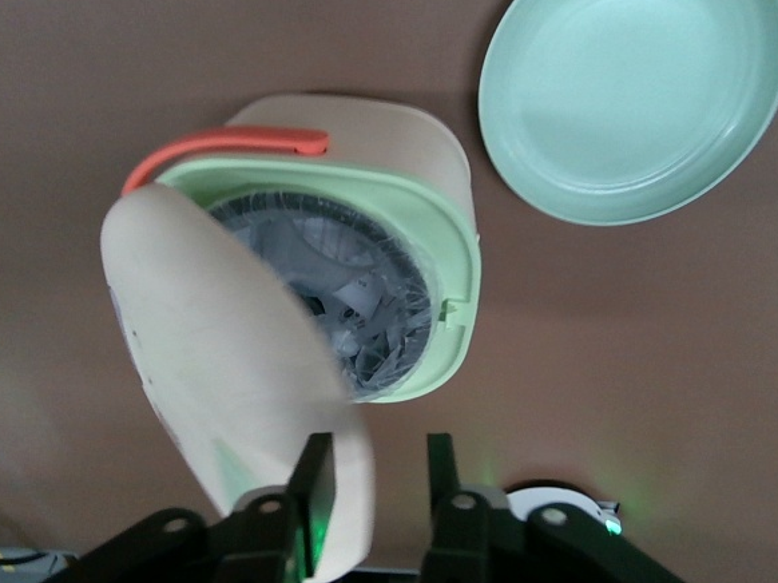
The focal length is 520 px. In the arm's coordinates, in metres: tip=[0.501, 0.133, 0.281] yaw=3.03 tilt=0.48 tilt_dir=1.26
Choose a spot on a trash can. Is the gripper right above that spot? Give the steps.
Trash can: at (384, 203)
Going straight down, the gripper lands at: (420, 236)
Offset right in the picture ≈ -0.017 m
Offset up in the picture ≈ 0.017 m
Picture right, in the arm's axes = (cos(yaw), sin(yaw)) = (cos(3.03), sin(3.03)) = (-0.994, 0.111)
Picture up, in the arm's axes = (-sin(yaw), cos(yaw)) = (-0.111, -0.994)
Move = offset right × picture right + offset up × picture up = -0.017 × (-0.994, 0.111) + 0.017 × (-0.111, -0.994) = (0.015, -0.019) m
Target = tip + move = (0.501, 0.133) + (0.015, -0.019) = (0.516, 0.114) m
Distance to move = √(0.015² + (-0.019)²) = 0.024 m
Lined up (within 0.02 m)? 0.024 ≥ 0.02, so no
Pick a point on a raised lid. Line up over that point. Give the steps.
Raised lid: at (230, 364)
Going straight down, the gripper lands at: (420, 236)
Offset right in the picture ≈ -0.056 m
Offset up in the picture ≈ 0.007 m, ignoring height (the point only appears below the landing spot because of the viewpoint)
Picture right, in the arm's axes = (cos(yaw), sin(yaw)) = (cos(3.03), sin(3.03)) = (-0.994, 0.111)
Picture up, in the arm's axes = (-sin(yaw), cos(yaw)) = (-0.111, -0.994)
Move = offset right × picture right + offset up × picture up = -0.056 × (-0.994, 0.111) + 0.007 × (-0.111, -0.994) = (0.055, -0.013) m
Target = tip + move = (0.501, 0.133) + (0.055, -0.013) = (0.556, 0.120) m
Distance to move = √(0.055² + (-0.013)²) = 0.057 m
Lined up to begin with (within 0.02 m)? 0.057 ≥ 0.02, so no
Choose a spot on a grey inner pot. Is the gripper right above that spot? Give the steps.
Grey inner pot: at (344, 284)
Going straight down, the gripper lands at: (420, 236)
Offset right in the picture ≈ -0.043 m
Offset up in the picture ≈ -0.035 m
Picture right, in the arm's axes = (cos(yaw), sin(yaw)) = (cos(3.03), sin(3.03)) = (-0.994, 0.111)
Picture up, in the arm's axes = (-sin(yaw), cos(yaw)) = (-0.111, -0.994)
Move = offset right × picture right + offset up × picture up = -0.043 × (-0.994, 0.111) + (-0.035) × (-0.111, -0.994) = (0.047, 0.030) m
Target = tip + move = (0.501, 0.133) + (0.047, 0.030) = (0.548, 0.163) m
Distance to move = √(0.047² + 0.030²) = 0.056 m
Lined up (within 0.02 m)? 0.056 ≥ 0.02, so no
